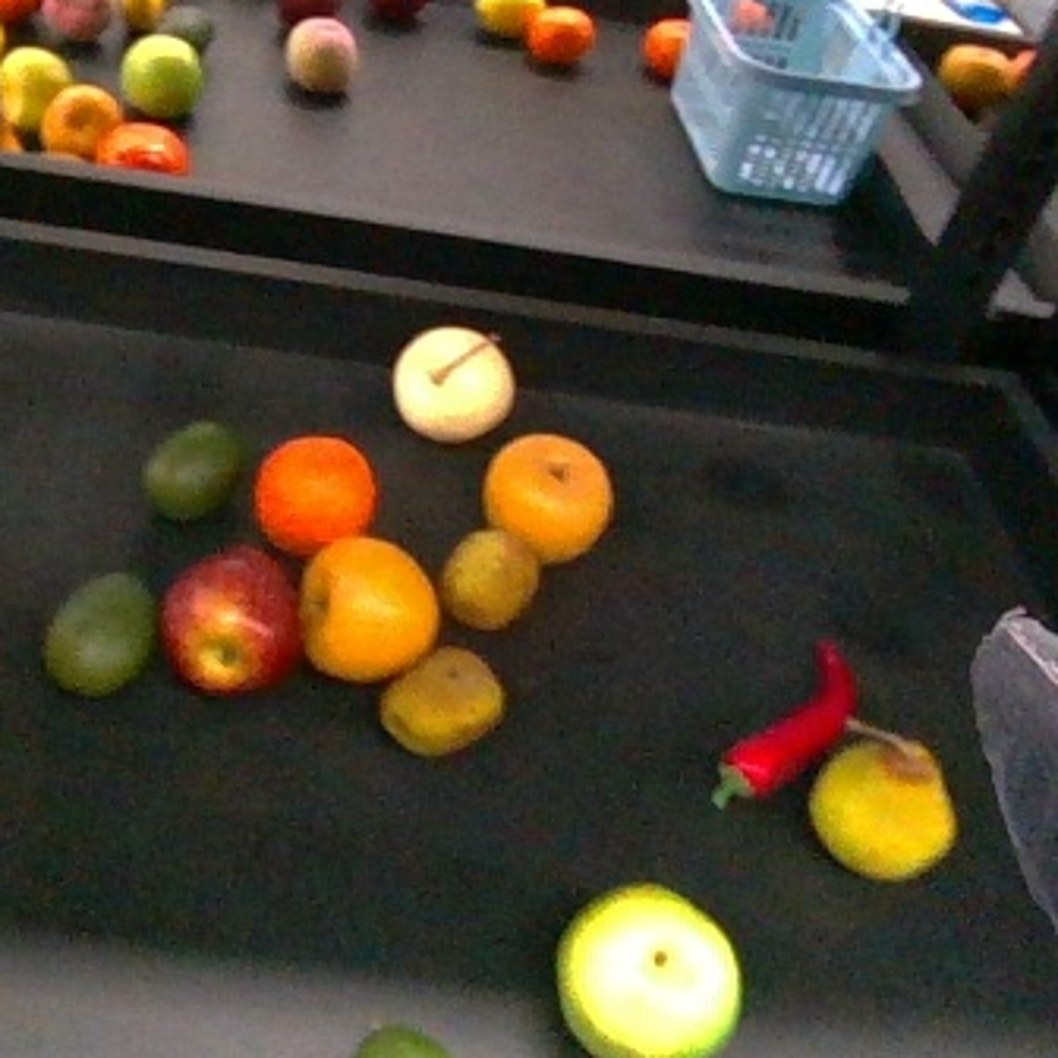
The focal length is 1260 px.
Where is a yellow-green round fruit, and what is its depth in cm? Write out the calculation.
Position in the image: (650, 977)
Edge pixels: (583, 1049), (712, 920)
Size in pixels = sqrt((712 - 583)^2 + (1049 - 920)^2) = 182 px
Actual size: about 8.5 cm
Distance = focal length * actual size / size in pixels = 1260 * 8.5 / 182 = 58.8 cm
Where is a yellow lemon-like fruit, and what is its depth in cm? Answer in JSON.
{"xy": [883, 810], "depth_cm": 67.6}
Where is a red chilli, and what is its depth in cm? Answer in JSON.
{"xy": [791, 725], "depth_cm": 75.3}
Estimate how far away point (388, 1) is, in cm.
161.7
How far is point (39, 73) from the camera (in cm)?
122.6
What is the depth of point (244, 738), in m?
0.714
